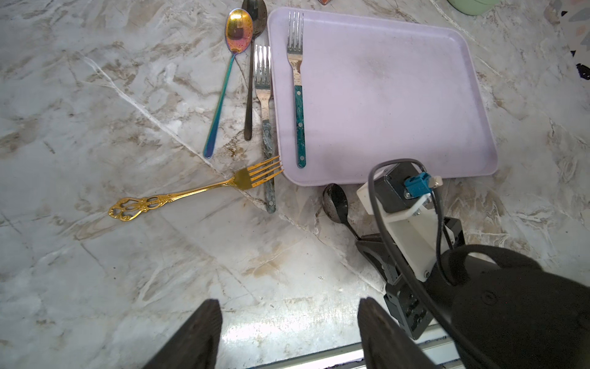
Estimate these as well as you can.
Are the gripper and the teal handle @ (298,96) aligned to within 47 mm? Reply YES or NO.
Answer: NO
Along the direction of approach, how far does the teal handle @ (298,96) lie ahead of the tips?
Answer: 259 mm
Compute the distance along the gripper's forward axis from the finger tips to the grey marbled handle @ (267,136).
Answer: 218 mm
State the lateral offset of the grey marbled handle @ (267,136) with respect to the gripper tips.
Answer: left by 32 mm
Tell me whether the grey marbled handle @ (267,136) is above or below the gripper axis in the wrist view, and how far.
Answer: up by 24 mm
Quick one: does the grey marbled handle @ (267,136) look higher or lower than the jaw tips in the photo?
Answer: higher
